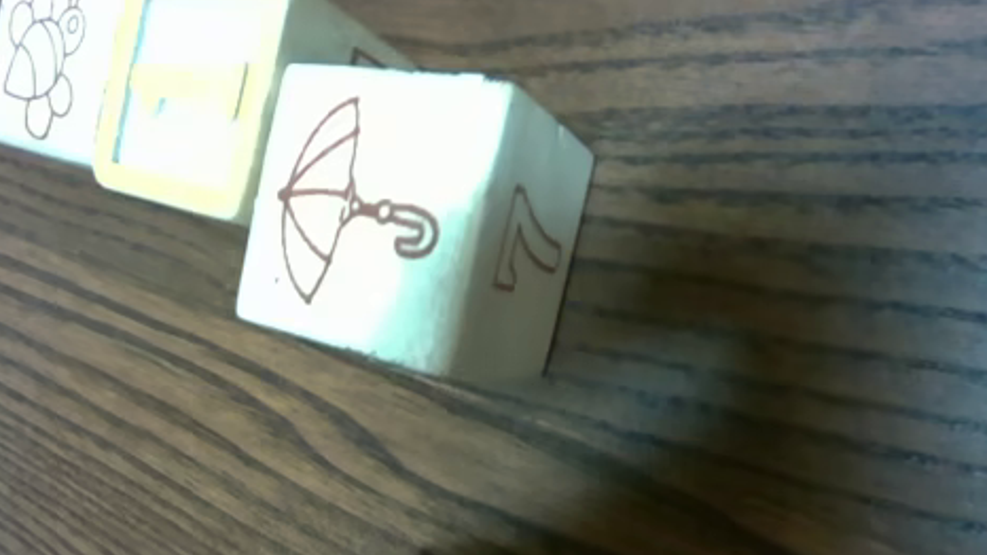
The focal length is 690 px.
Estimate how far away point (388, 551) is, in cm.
10.7
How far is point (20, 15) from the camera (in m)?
0.103
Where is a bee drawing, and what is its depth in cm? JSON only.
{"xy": [47, 39], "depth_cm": 10.0}
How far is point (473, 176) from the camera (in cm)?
6.7
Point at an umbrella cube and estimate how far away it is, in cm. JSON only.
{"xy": [424, 170], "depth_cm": 7.0}
